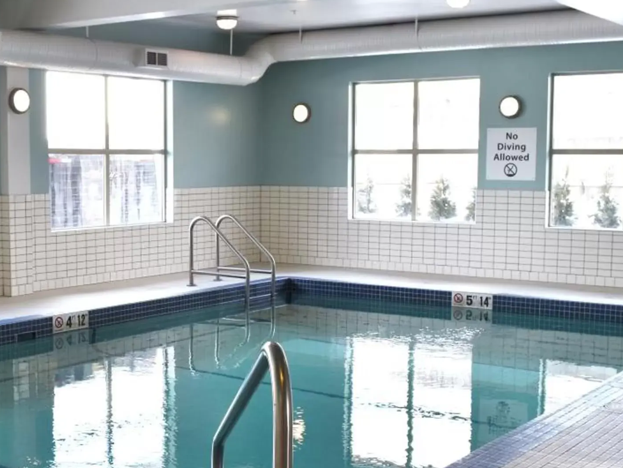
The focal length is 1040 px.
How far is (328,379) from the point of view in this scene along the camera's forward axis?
707 centimetres

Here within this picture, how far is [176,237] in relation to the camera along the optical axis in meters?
11.2

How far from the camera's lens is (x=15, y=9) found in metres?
8.55

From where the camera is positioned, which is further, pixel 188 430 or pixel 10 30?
pixel 10 30

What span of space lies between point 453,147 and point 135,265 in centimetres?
357

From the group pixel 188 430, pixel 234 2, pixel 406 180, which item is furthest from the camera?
pixel 406 180

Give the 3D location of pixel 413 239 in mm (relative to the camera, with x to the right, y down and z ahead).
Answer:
(1082, 59, 11482)

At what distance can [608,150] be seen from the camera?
34.5 ft

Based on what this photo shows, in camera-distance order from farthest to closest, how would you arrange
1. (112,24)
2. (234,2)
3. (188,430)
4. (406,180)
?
(406,180) → (112,24) → (234,2) → (188,430)

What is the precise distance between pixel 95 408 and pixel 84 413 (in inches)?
5.7

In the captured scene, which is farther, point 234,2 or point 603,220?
point 603,220

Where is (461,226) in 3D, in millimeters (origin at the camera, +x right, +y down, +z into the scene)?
(1550, -74, 11191)

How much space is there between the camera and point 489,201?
11.0 meters

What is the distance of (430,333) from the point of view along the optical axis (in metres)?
8.95

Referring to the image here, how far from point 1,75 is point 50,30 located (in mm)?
596

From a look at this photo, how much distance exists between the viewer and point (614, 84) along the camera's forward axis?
1047 centimetres

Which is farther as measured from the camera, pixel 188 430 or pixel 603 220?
pixel 603 220

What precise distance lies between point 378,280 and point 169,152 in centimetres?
259

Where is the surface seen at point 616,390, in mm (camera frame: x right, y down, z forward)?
(1660, 864, 5942)

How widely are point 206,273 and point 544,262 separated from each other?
11.2ft

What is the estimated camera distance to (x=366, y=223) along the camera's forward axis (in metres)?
11.7

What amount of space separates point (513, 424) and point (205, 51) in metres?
6.44

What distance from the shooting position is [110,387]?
263 inches
